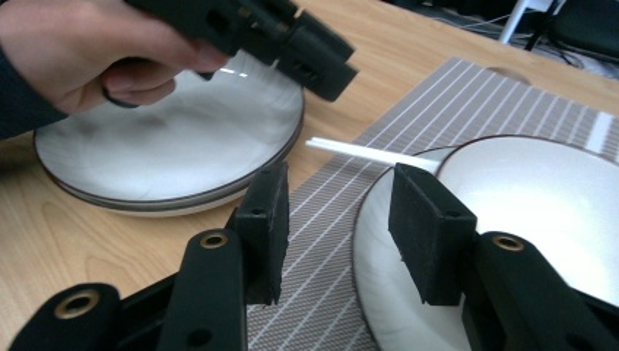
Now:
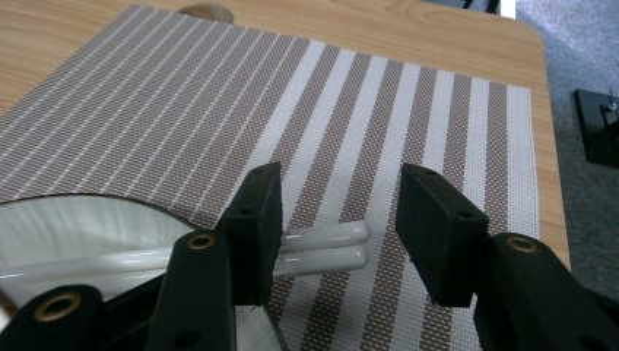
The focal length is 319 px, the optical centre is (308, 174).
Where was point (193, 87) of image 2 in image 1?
[517, 119]
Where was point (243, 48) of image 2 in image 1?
[546, 104]
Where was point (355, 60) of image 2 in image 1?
out of view
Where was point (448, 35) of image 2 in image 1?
out of view
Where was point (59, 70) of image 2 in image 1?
[421, 86]
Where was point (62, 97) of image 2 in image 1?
[429, 102]
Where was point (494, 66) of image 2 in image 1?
out of view
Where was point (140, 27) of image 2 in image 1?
[465, 72]
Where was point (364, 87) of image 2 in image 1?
out of view
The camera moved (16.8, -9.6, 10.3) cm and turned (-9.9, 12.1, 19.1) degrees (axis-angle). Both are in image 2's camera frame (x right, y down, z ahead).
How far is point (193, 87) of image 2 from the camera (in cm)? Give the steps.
Match in image 1: (517, 119)
Lens distortion: small
Corrected for the turn = (517, 119) rotated by (9.9, -12.1, -19.1) degrees = (406, 16)
Disparity in x = 406 - 193 = 213 px
Pixels from centre = 406 - 308 = 98 px
Depth = (focal length · move right - pixels from centre · move ahead) / disparity = (319 · 16.8 - 98 · 10.3) / 213 = (5359.2 - 1009.4) / 213 = 4349.8 / 213 = 20.4 cm
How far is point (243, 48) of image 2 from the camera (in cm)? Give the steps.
Match in image 1: (546, 104)
Lens distortion: small
Corrected for the turn = (546, 104) rotated by (9.9, -12.1, -19.1) degrees = (426, -6)
Disparity in x = 426 - 243 = 183 px
Pixels from centre = 426 - 308 = 118 px
Depth = (focal length · move right - pixels from centre · move ahead) / disparity = (319 · 16.8 - 118 · 10.3) / 183 = (5359.2 - 1215.4) / 183 = 4143.8 / 183 = 22.6 cm
